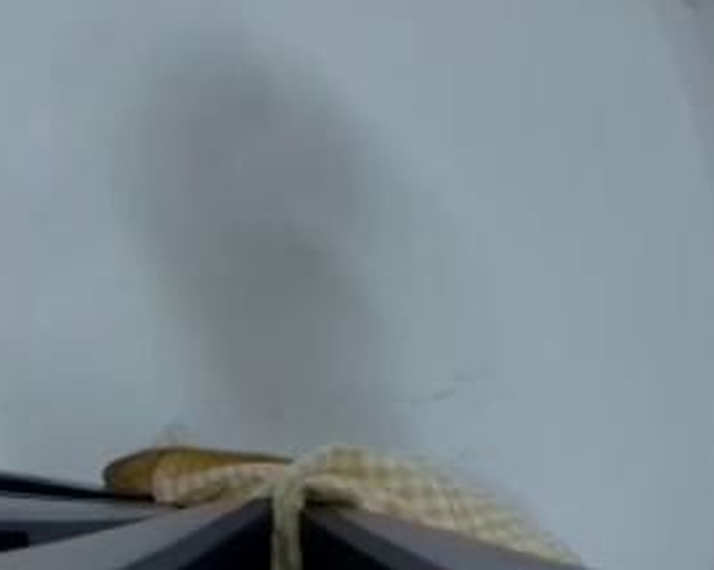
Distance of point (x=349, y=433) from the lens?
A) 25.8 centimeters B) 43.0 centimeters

B

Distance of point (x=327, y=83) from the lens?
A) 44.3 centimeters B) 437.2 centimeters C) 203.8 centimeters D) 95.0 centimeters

A

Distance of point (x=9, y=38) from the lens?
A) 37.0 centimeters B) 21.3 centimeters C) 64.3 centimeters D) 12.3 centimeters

A

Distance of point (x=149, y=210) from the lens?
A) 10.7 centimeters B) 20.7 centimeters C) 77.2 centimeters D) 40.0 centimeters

D

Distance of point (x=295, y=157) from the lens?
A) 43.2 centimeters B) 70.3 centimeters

A

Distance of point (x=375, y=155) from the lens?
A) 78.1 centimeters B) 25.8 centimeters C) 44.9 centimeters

C

